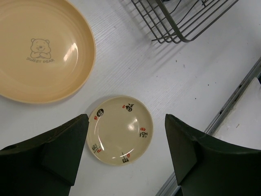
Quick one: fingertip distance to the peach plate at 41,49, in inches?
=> From the end effector fingertips to the peach plate at 41,49 it is 9.6 inches.
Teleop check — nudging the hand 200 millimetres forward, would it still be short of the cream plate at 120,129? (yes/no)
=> No
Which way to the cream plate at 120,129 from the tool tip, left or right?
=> Aligning the TCP with the cream plate at 120,129 requires a shift to the left.
